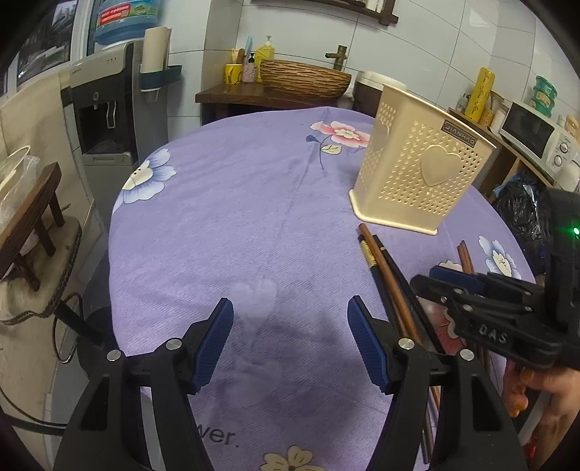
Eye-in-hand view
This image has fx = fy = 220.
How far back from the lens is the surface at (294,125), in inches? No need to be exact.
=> 17 in
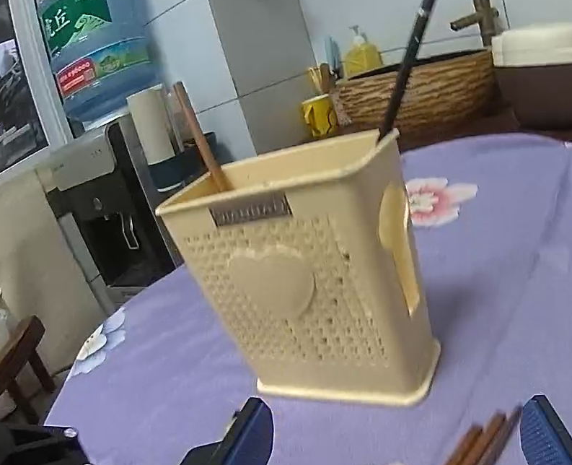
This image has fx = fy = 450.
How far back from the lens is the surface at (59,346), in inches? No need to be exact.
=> 44 in
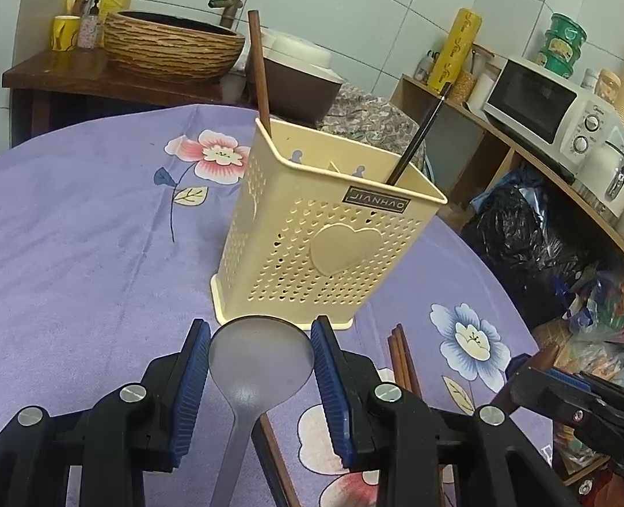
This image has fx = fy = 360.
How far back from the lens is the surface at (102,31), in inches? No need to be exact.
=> 29 in
